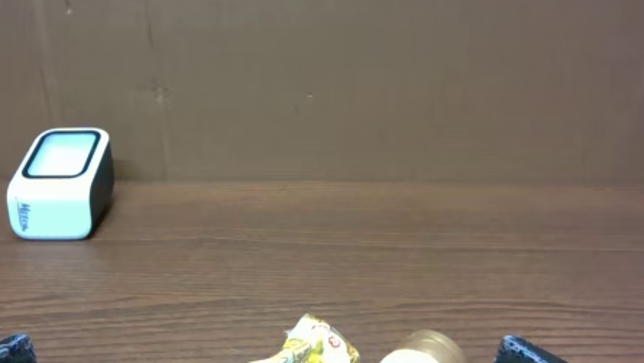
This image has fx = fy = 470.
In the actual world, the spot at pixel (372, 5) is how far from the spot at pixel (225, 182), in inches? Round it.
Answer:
11 inches
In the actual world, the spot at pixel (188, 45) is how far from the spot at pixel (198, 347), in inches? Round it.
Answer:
15 inches
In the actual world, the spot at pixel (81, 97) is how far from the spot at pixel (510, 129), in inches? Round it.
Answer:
22 inches
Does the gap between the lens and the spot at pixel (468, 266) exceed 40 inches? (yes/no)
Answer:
no
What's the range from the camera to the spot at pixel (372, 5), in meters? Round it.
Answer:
0.56 meters
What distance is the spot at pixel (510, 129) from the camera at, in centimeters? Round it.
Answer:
64 centimeters
